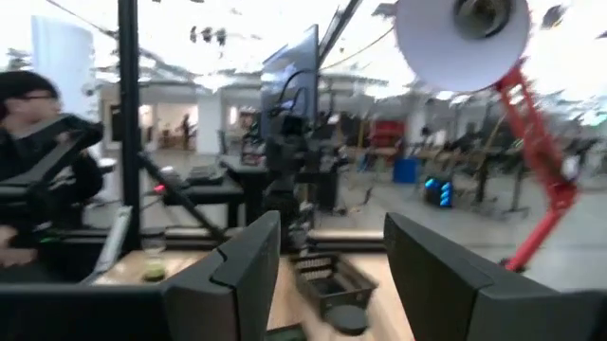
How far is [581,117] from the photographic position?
4376 mm

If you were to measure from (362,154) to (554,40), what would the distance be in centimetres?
302.4

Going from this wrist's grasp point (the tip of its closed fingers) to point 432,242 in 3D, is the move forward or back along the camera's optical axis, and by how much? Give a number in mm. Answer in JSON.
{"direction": "back", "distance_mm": 28}

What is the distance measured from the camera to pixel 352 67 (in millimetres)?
4840

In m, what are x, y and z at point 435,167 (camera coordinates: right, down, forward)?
(2.178, -0.077, 5.088)

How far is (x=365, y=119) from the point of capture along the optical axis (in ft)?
16.339

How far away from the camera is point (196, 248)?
2.475 feet

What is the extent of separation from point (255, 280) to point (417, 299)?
0.141 ft

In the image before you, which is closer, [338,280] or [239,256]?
[239,256]

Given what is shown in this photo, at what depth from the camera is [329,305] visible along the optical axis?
48.7 cm

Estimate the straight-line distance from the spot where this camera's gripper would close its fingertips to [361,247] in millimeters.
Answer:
716

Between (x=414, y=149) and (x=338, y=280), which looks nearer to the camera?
(x=338, y=280)

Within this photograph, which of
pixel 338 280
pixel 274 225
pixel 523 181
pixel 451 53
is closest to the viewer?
pixel 274 225

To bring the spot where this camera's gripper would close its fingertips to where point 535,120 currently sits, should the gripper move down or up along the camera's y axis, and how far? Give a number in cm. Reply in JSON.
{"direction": "up", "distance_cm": 7.9}

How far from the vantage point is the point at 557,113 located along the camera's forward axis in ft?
14.528

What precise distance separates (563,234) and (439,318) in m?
4.926

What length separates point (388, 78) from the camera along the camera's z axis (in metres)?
4.891

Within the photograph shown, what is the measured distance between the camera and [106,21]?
365.1 centimetres

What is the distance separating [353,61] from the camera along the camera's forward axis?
15.778 ft

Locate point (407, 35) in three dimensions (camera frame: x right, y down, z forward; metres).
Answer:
(0.114, -0.150, 0.338)

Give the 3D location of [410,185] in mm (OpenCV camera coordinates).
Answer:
(1847, 231, 5359)

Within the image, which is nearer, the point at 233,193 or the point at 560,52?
the point at 233,193

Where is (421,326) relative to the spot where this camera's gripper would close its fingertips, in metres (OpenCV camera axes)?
(0.020, 0.022, -0.029)

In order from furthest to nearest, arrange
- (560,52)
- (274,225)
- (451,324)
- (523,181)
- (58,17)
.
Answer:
(523,181) → (560,52) → (58,17) → (274,225) → (451,324)

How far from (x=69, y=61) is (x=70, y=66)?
2.38 inches

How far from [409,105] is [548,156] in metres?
4.892

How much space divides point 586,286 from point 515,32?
127.62 inches
